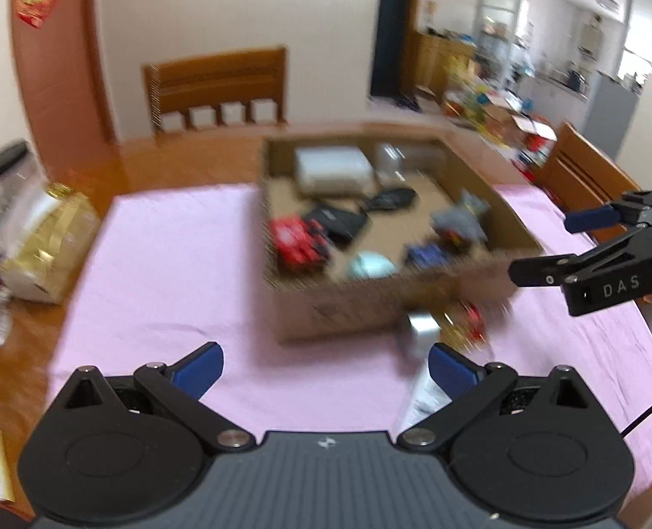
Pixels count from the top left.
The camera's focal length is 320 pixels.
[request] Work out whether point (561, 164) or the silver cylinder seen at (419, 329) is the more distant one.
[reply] point (561, 164)
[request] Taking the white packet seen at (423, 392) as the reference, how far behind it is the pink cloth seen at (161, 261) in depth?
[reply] 8.6 cm
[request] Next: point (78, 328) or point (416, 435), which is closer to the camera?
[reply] point (416, 435)
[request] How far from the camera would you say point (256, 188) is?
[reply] 40.7 cm
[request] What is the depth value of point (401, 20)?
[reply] 297.0 cm
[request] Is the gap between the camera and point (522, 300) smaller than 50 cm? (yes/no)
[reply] yes
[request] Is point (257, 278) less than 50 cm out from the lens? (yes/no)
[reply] yes
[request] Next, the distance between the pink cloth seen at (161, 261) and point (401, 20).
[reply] 418.5 cm
